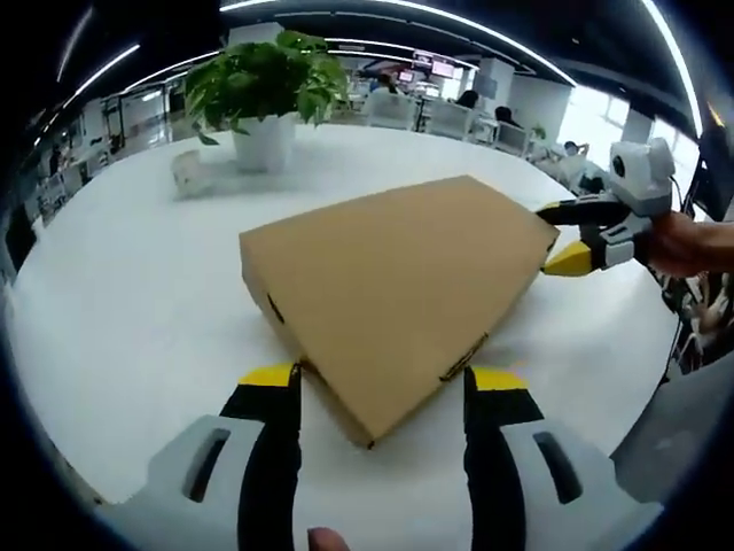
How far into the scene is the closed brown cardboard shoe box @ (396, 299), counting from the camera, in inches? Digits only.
5
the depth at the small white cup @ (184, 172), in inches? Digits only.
13
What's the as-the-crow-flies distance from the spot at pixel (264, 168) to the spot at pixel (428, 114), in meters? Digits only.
3.33
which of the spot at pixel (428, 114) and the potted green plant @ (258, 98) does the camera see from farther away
spot at pixel (428, 114)
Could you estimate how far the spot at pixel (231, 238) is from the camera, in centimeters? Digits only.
29
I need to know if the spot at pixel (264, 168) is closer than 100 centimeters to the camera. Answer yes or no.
yes
